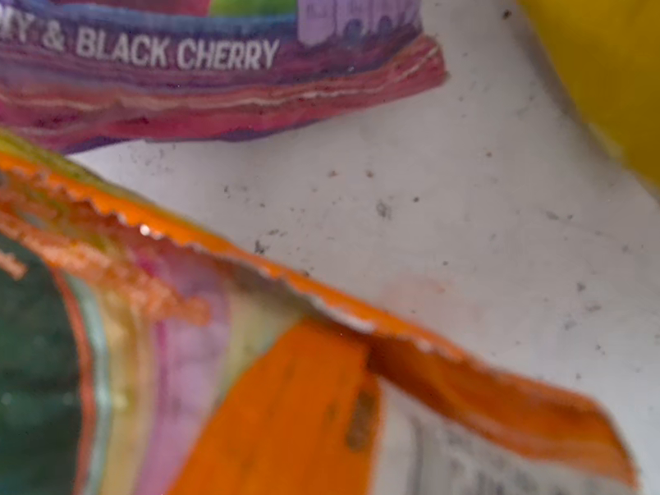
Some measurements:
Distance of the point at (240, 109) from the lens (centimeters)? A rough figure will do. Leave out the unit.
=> 11
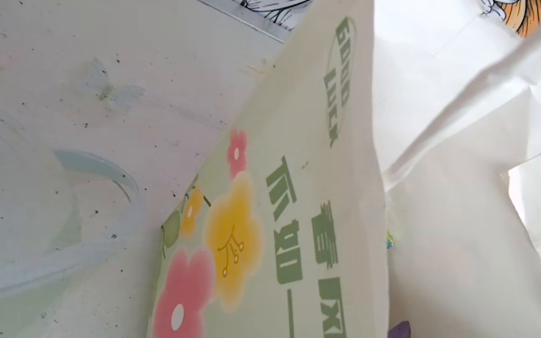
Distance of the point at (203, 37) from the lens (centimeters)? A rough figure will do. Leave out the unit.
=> 43
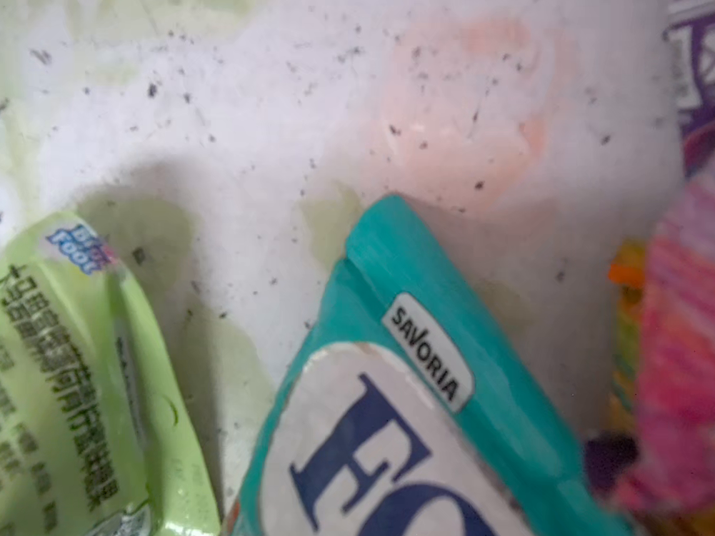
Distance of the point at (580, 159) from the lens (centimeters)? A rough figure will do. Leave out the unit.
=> 9
